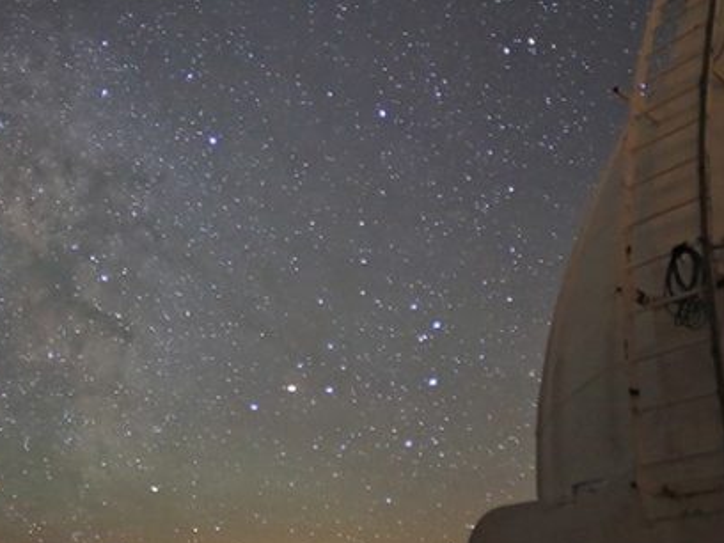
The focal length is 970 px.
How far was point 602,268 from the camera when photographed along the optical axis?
325 inches

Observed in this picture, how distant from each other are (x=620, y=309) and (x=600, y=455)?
42.1 inches

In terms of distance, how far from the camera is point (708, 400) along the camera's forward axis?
21.1 ft

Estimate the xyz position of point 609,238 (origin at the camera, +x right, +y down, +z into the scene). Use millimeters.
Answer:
(2032, -312, 8342)

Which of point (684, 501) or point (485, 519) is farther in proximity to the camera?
point (485, 519)

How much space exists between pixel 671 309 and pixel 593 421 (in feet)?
4.29

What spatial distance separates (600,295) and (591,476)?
1464mm

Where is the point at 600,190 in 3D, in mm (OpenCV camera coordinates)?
(2191, -790, 9256)

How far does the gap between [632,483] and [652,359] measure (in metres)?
0.81

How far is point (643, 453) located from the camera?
6.63m

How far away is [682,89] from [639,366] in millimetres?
2249

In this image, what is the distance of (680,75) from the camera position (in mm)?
7729

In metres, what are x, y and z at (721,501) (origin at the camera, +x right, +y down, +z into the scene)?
(2.09, 1.31, 6.19)

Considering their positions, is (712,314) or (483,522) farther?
(483,522)

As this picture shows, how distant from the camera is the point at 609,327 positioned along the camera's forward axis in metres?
7.85

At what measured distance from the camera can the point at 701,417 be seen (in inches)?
254

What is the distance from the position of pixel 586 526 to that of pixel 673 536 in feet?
2.12

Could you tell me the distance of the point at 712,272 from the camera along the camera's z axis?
6.31m

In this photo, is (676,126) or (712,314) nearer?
(712,314)

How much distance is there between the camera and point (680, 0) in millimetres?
8605

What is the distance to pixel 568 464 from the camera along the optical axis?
26.0 ft
